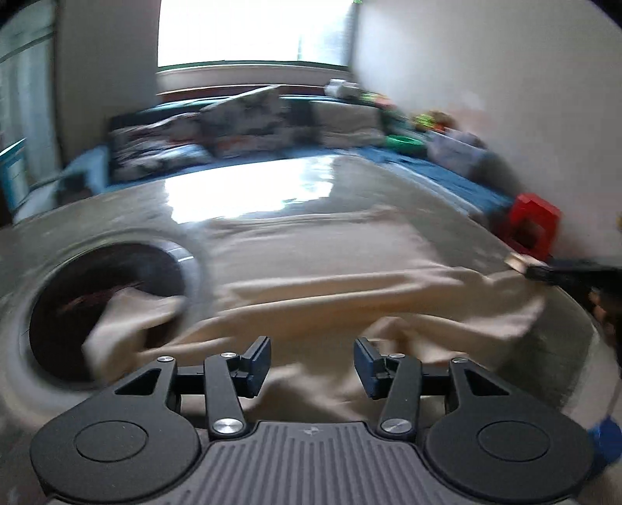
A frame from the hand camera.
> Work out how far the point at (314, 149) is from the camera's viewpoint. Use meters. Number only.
2.031
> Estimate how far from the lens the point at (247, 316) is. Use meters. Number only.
0.250
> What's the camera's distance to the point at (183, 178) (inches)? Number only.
21.8
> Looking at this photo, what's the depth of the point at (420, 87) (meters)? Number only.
2.126
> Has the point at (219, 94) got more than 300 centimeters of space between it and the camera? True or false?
False
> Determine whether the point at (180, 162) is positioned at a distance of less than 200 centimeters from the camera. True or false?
True
